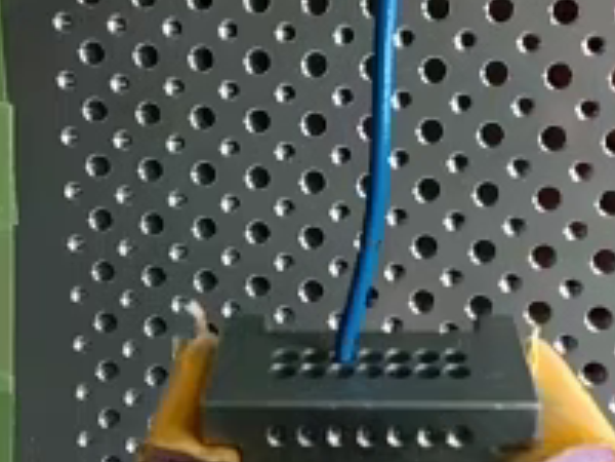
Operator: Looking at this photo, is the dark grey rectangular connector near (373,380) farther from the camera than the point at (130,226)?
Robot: no
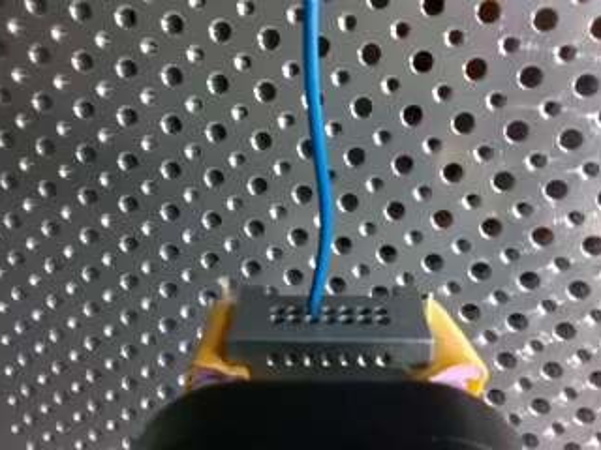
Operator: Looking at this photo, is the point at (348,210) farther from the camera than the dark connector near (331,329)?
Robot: yes
